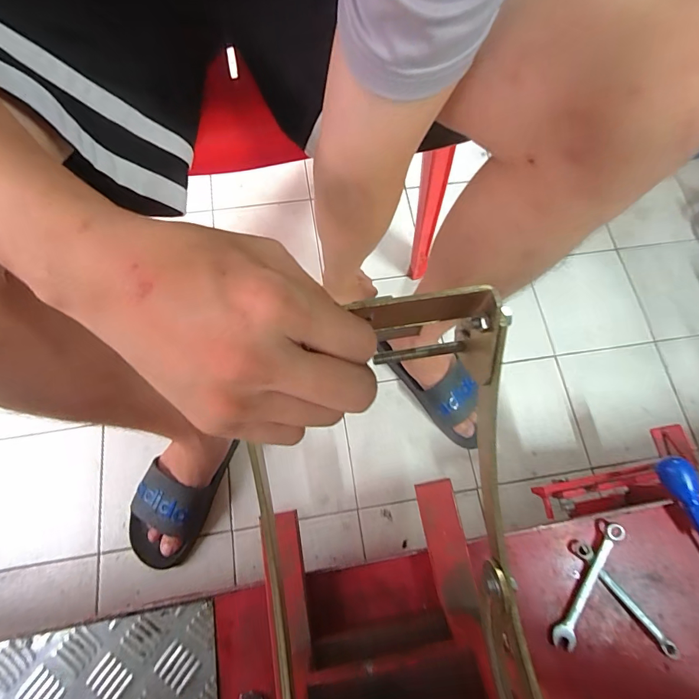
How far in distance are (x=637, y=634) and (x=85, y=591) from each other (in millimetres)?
711

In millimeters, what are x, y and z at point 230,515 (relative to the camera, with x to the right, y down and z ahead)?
(-187, 261, 607)

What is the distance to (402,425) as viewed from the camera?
0.654 metres

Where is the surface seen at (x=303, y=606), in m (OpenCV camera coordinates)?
(-0.047, 0.259, 0.390)

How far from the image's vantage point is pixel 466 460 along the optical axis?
64.0 centimetres

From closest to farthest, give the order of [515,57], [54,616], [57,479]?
[515,57]
[54,616]
[57,479]

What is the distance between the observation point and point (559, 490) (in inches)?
19.29

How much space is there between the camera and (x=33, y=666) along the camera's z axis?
0.393 m

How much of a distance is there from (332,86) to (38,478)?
71.4 cm

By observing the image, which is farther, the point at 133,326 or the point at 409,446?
the point at 409,446

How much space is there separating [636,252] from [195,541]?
37.47 inches

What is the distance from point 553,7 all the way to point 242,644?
58.0cm

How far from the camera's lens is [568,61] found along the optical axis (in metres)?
0.219

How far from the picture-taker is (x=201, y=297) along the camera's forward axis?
13.9 centimetres

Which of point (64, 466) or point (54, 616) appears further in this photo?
point (64, 466)

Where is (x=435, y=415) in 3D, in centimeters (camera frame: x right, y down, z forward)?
(14.1, 10.8, 63.4)

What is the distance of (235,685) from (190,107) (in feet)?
1.818

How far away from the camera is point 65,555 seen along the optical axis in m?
0.581

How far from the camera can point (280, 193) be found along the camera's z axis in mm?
810

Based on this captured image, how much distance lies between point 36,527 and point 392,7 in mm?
780

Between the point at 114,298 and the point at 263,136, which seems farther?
the point at 263,136

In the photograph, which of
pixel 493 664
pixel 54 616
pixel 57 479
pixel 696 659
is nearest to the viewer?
pixel 493 664

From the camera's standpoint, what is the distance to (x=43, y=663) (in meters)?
0.394
